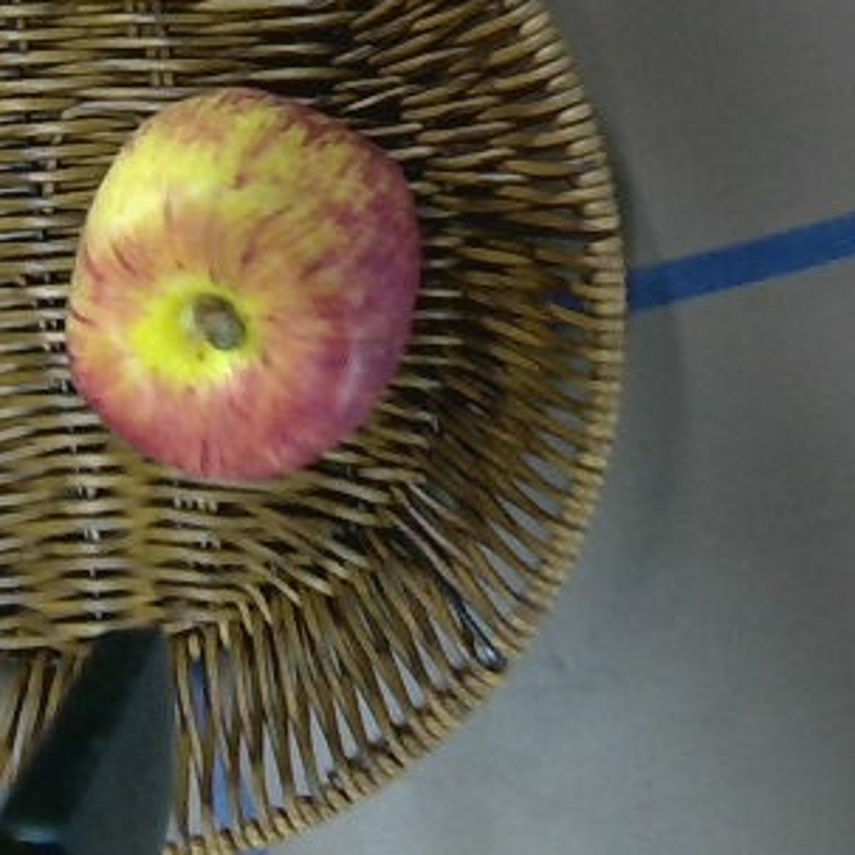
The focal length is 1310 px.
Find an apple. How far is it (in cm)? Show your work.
Location: (246, 263)
Edges: (182, 472), (305, 106)
Size in pixels = √((305 - 182)² + (472 - 106)²) = 386 px
Actual size ≈ 7.2 cm
Depth = focal length · actual size / size in pixels = 1310 · 7.2 / 386 = 24.4 cm
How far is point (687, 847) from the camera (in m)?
0.314
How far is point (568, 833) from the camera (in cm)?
31.3
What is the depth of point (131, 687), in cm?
13.3
